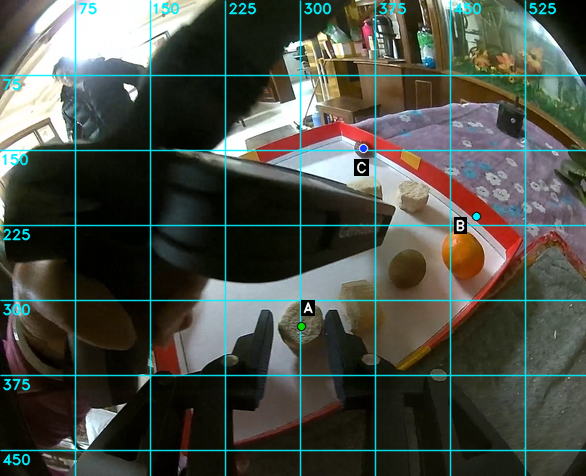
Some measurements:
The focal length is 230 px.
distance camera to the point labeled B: 0.142m
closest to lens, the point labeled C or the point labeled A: the point labeled A
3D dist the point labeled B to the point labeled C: 0.145m
